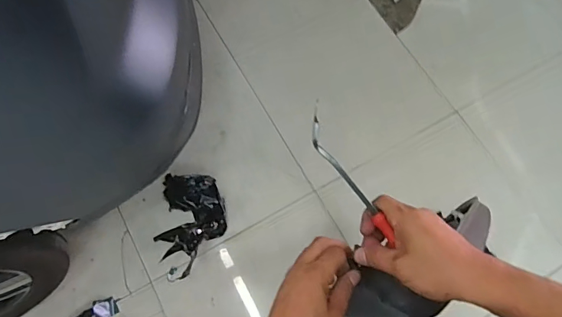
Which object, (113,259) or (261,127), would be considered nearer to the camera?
(113,259)

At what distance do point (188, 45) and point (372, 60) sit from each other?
94.2 cm

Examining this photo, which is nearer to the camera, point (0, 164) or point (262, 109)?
point (0, 164)

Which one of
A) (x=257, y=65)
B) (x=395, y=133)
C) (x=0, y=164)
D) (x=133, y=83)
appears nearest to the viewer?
(x=0, y=164)

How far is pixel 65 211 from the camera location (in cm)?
86.9

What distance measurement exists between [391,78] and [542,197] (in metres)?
1.09

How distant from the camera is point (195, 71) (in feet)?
3.13

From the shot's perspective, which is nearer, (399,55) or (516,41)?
(399,55)

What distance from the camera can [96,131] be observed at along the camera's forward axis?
770mm

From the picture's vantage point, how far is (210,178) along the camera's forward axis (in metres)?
1.38

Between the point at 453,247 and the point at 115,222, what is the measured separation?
120.1 centimetres

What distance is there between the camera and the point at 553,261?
1.33m

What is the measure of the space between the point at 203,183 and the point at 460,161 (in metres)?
0.87

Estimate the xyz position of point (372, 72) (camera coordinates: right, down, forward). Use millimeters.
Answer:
(353, -332, 1632)

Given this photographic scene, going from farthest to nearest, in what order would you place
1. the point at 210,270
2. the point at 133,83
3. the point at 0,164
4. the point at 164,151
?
the point at 210,270 > the point at 164,151 > the point at 133,83 > the point at 0,164

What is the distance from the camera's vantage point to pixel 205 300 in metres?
1.29

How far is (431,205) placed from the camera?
142.1cm

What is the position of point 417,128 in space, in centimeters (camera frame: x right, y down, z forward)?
(48.4, -10.6, 149.6)

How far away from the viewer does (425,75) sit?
159.3 centimetres

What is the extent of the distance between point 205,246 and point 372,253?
980 mm

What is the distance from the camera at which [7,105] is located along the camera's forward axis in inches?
22.88

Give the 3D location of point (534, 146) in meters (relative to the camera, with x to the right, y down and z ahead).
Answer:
(1.203, -0.055, 2.004)

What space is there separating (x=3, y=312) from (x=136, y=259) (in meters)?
0.38
